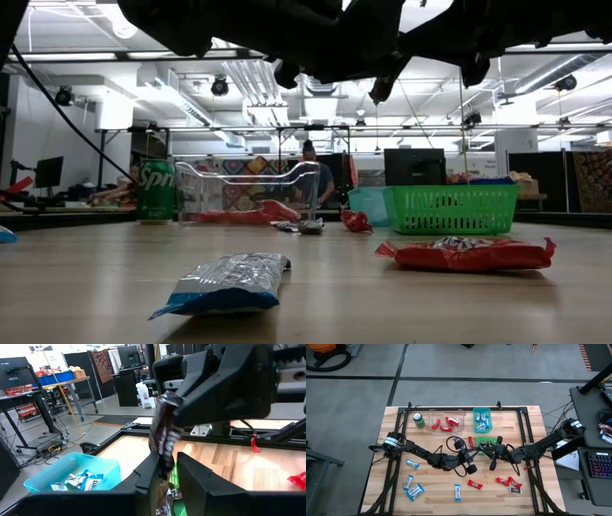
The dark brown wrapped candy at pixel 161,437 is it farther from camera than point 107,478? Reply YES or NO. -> NO.
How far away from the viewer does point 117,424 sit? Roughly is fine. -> 337cm.
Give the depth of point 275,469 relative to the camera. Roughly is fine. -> 32cm.
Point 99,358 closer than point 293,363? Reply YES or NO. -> NO.
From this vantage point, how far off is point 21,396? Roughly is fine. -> 258cm.
